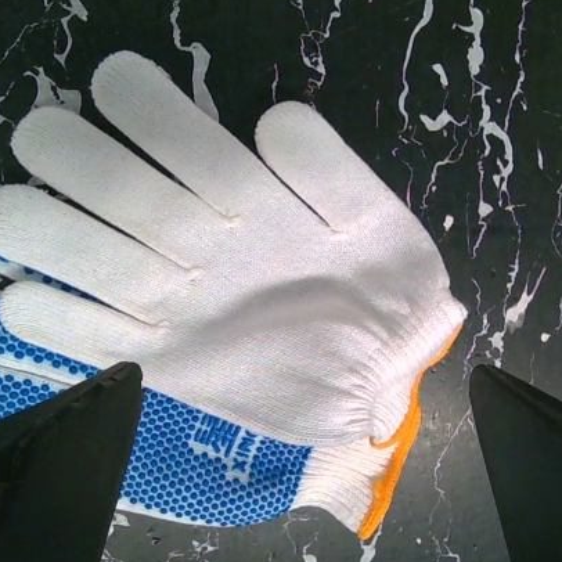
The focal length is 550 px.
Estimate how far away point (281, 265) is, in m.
0.234
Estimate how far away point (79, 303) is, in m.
0.211
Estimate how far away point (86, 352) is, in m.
0.215
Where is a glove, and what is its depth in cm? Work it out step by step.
Position in the image: (285, 303)
Endpoints: (25, 167), (453, 338)
Size in the image = √((453 − 25)² + (338 − 167)²) = 461 px
True size ≈ 18.9 cm
Distance = focal length × true size / size in the image = 550 × 18.9 / 461 = 22.5 cm
